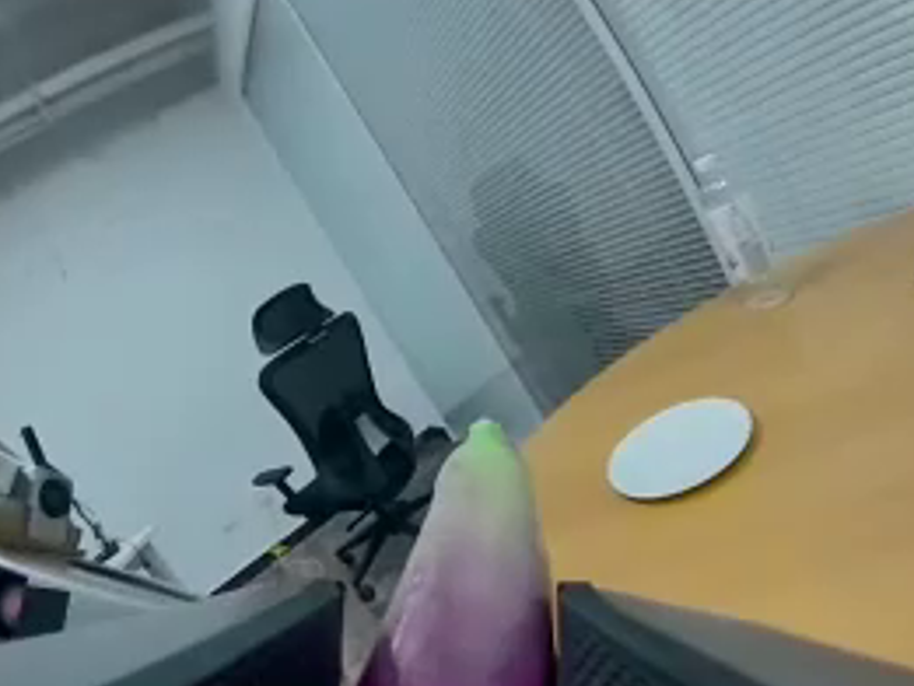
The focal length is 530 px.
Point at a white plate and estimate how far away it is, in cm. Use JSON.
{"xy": [688, 442], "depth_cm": 50.4}
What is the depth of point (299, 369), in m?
1.866
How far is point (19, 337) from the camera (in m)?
2.446
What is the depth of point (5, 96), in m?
2.241
